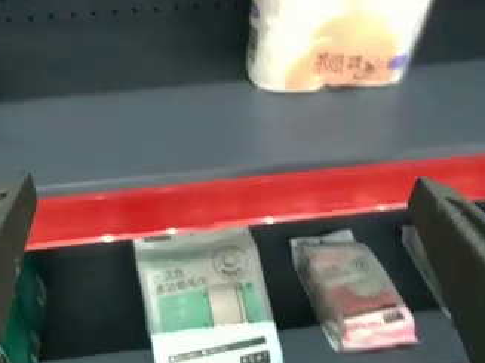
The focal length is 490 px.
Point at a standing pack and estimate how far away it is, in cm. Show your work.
Location: (338, 14)
Endpoints: (249, 16), (426, 16)
Apparent size = 426 - 249 = 177 px
Actual size: about 15.1 cm
Distance = focal length * actual size / apparent size = 490 * 15.1 / 177 = 41.8 cm
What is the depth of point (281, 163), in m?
0.382
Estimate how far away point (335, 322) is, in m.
0.719
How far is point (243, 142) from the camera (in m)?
0.406
